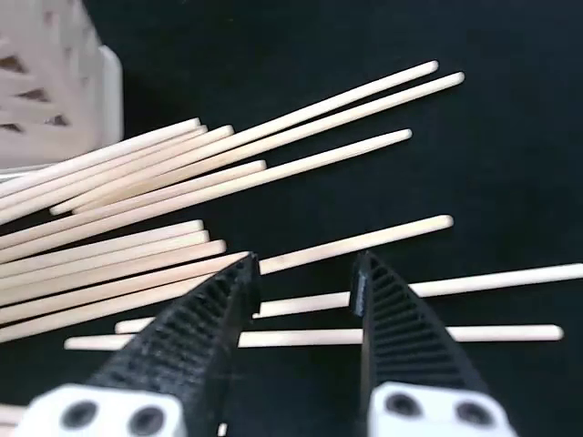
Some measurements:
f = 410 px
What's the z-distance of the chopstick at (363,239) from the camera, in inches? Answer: 6.8
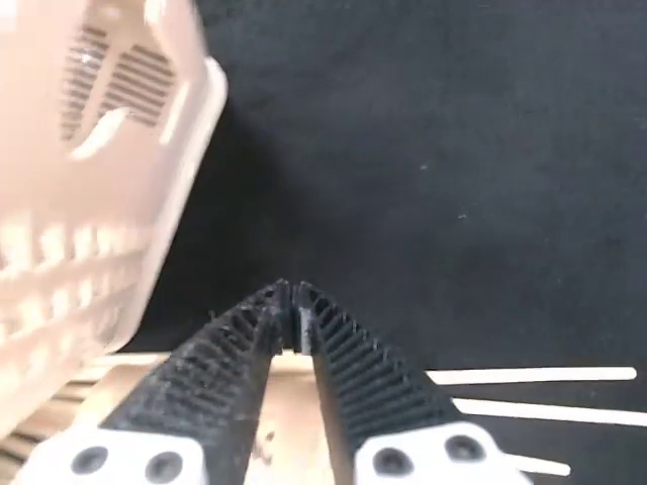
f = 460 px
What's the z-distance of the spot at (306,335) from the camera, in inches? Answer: 4.8
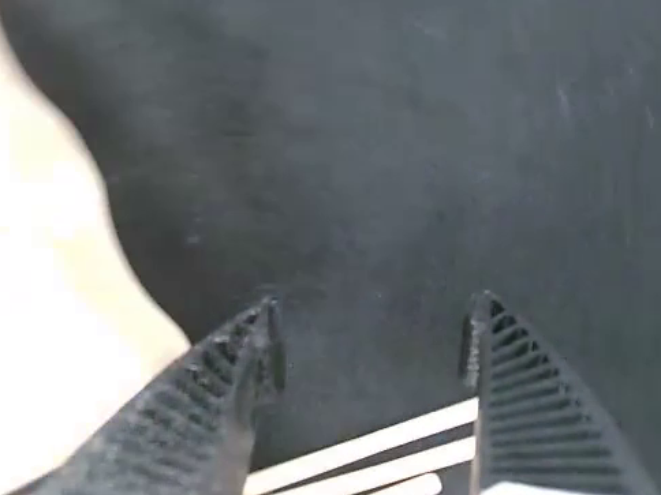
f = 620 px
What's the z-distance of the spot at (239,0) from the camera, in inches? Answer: 7.6
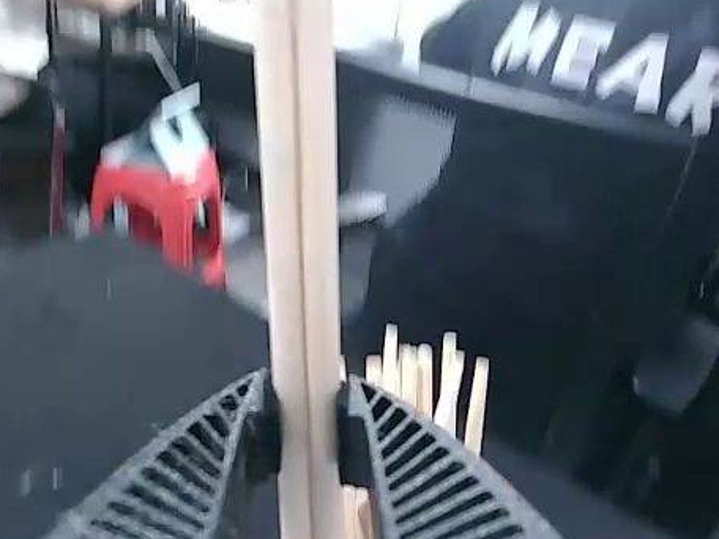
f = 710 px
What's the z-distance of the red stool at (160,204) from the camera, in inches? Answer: 61.3
